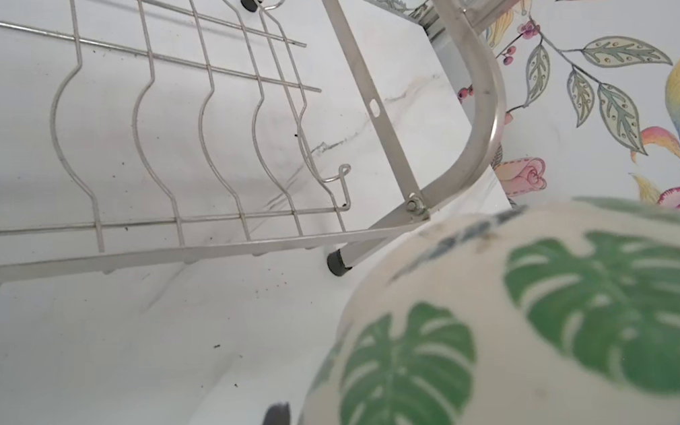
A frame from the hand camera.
- Which one's nearer, the spot at <125, 405> or the spot at <295, 370>?
- The spot at <125, 405>.
- What's the distance to the spot at <230, 20> from the camera position? (in metres)
- Roughly 0.358m.
- If you measured straight from the spot at <230, 20> to the spot at <125, 405> with a ruler, what would you get? (in metres)
- Roughly 0.277m.
